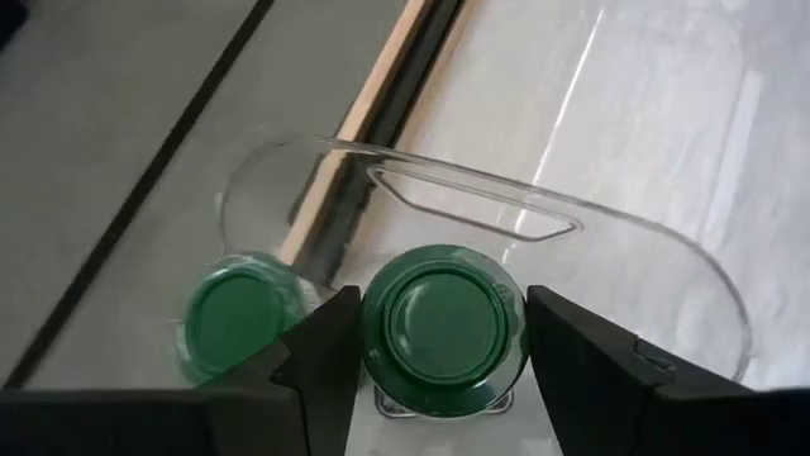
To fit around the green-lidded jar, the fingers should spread 3.8 centimetres.
